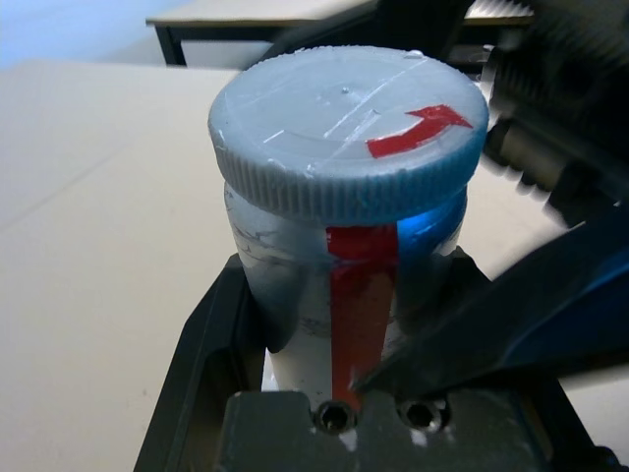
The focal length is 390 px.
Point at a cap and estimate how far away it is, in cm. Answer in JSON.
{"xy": [352, 135], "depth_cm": 6.5}
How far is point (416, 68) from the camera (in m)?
0.08
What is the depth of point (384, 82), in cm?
7.5
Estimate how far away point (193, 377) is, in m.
0.07
